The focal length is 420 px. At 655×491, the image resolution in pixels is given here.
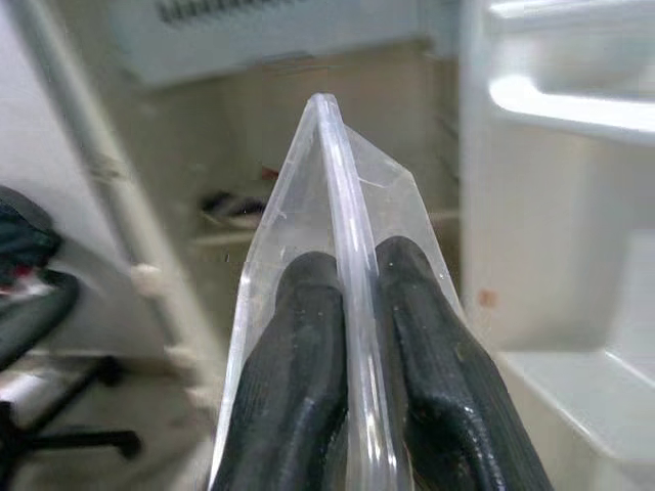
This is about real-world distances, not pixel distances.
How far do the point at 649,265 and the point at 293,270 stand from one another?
27.6 centimetres

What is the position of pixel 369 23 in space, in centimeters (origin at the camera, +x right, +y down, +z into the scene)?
(4.5, -22.8, 42.5)

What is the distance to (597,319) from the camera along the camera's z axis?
303mm

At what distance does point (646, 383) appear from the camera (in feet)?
0.921

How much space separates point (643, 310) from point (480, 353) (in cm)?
27.9

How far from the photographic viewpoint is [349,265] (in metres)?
0.083

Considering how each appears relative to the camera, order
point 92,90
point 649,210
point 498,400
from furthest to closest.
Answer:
point 92,90, point 649,210, point 498,400

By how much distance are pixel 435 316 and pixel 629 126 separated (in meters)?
0.183

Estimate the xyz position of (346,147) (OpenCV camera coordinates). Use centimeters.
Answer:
(0.6, -2.7, 11.8)

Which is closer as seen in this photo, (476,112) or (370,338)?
(370,338)

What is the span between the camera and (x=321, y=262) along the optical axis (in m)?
0.082

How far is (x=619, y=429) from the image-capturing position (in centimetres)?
26.5

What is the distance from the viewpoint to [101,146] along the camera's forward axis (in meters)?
0.438

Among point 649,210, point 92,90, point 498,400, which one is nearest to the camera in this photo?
point 498,400

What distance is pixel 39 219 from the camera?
90.6 cm

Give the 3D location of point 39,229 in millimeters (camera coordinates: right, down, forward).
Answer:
(-626, -28, 895)

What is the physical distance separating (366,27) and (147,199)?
1.035ft

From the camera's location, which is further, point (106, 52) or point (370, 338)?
point (106, 52)

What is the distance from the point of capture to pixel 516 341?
334 millimetres

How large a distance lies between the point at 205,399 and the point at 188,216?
0.262 meters

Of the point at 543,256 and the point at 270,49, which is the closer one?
the point at 543,256

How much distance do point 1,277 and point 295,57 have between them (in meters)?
0.800

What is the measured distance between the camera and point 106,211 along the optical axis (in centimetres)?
46.5
